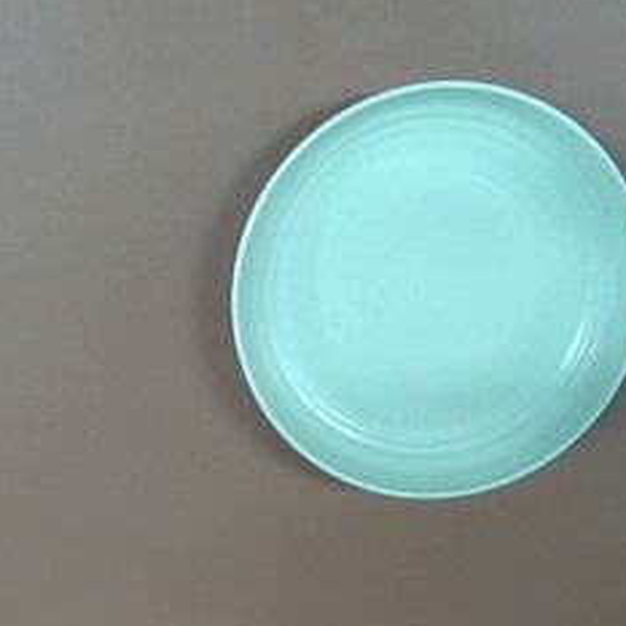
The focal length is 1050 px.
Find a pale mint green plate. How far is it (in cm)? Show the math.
Location: (444, 256)
Edge pixels: (439, 84), (439, 495)
Size in the image = 495 - 84 = 411 px
Real size: about 19.7 cm
Distance from the camera = focal length * real size / size in the image = 1050 * 19.7 / 411 = 50.3 cm
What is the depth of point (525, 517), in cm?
56.2
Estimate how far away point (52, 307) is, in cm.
51.5
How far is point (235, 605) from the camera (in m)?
0.572
